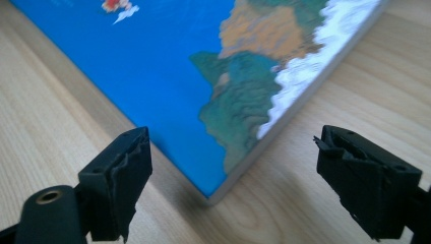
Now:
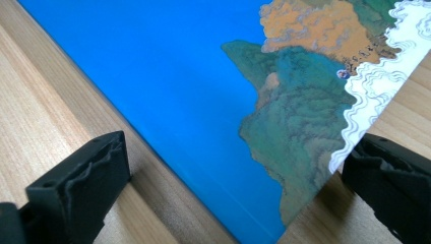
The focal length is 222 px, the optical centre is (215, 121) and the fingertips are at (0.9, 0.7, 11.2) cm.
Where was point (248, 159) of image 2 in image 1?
[203, 133]
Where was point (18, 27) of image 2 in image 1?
[46, 53]
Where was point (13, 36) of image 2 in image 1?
[43, 60]
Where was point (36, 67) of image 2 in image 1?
[61, 83]
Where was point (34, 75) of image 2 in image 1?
[60, 89]
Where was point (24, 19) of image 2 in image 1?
[50, 47]
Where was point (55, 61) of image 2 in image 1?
[74, 76]
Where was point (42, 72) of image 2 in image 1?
[66, 86]
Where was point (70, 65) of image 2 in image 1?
[85, 79]
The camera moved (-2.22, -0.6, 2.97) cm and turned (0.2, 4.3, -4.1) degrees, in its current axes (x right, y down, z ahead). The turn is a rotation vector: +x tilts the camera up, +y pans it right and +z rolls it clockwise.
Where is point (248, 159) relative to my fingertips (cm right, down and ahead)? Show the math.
Match in image 1: (203, 133)
Lens distortion: small
Without the rotation = (203, 133) rotated by (-0.2, -4.3, 4.1) degrees = (185, 132)
Disparity in x = 185 − 248 = -63 px
Pixels from centre = 185 − 215 = -30 px
Depth = (focal length × move right − pixels from centre × move ahead) / disparity = (222 × (-2.22) − (-30) × 2.97) / (-63) = (-492.84 − (-89.1)) / (-63) = -403.74 / (-63) = 6.4 cm
Right of the camera = (x − centre x) × depth / focal length = (248 − 215) × 6.4 / 222 = 1.0 cm
Down from the camera = (y − centre y) × depth / focal length = (159 − 121) × 6.4 / 222 = 1.1 cm
Offset = (right, down, depth) − fingertips = (1.0, 1.1, 6.4) − (0.9, 0.7, 11.2) = (0.1, 0.4, -4.8) cm
Is that point where the fingertips would close? maybe
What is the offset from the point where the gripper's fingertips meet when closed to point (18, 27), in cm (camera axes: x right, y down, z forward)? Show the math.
Match in image 1: (46, 53)
Lens distortion: small
Without the rotation = (46, 53) rotated by (-0.2, -4.3, 4.1) degrees = (24, 36)
Disparity in y = 36 − 27 = 9 px, too small to triangulate
Estimated depth ≈ 13.5 cm
Right of the camera = (x − centre x) × depth / focal length = (18 − 215) × 13.5 / 222 = -12.0 cm
Down from the camera = (y − centre y) × depth / focal length = (27 − 121) × 13.5 / 222 = -5.7 cm
Offset = (right, down, depth) − fingertips = (-12.0, -5.7, 13.5) − (0.9, 0.7, 11.2) = (-12.9, -6.4, 2.3) cm
Is that point where the fingertips would close? no
